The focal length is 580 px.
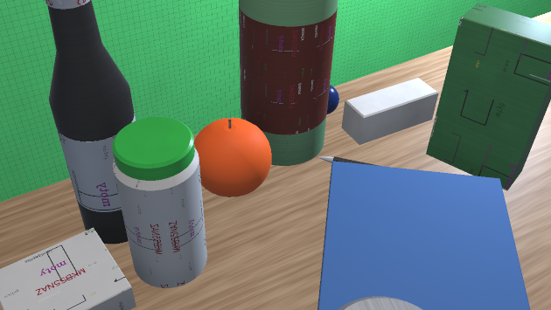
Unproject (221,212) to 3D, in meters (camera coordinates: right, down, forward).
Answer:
(-0.050, 0.053, 0.532)

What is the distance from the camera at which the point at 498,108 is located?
52.4 cm

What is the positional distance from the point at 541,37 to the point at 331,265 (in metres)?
0.251

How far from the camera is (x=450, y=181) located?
0.538 metres

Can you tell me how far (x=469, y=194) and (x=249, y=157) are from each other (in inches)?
7.88

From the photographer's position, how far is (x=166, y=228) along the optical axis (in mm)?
414

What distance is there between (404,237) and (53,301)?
0.281 metres

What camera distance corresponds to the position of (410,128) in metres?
0.635

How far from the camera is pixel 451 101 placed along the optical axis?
21.69 inches

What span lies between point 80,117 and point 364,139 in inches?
12.00

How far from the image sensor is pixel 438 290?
0.444 meters

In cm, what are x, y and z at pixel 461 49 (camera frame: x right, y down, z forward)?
(16.4, -9.3, 51.7)

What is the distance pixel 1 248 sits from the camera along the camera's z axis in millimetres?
493

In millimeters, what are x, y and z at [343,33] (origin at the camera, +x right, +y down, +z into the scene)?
(134, -241, 1156)

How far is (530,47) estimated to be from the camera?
0.478m

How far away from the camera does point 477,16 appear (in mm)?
504

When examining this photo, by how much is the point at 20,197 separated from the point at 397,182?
354 millimetres
